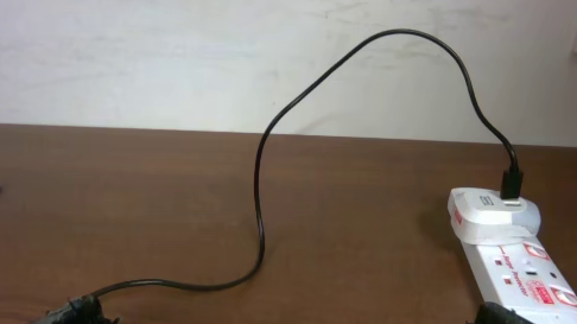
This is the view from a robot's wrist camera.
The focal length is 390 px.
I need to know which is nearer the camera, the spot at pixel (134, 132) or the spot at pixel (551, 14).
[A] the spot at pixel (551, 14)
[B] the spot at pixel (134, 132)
[A]
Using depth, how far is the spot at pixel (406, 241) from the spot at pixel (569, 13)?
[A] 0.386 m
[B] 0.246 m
[A]
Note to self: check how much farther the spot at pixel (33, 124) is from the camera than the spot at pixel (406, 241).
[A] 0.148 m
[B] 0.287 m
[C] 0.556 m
[B]
